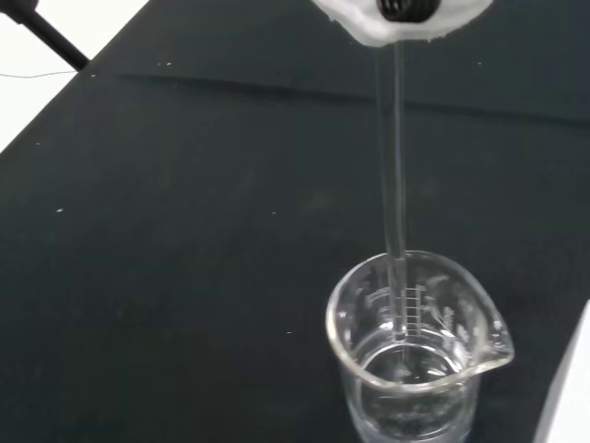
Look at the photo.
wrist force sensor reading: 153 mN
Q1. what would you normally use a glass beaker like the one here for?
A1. holding and mixing liquids

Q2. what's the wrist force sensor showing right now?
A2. the wrist force sensor is reading 153 mN.

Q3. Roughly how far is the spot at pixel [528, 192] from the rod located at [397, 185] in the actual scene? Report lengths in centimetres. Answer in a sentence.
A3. It comes to 9.0 cm.

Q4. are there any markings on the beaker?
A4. yeah, it has a white scale of short lines printed on its side.

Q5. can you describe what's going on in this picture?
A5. a clear glass beaker with a pouring spout sits on a dark surface, and a thin see-through rod reaches down into it from a white and black piece at the top. there's a bright white area with a black bar in the upper left corner, and part of something white pokes in at the right edge.

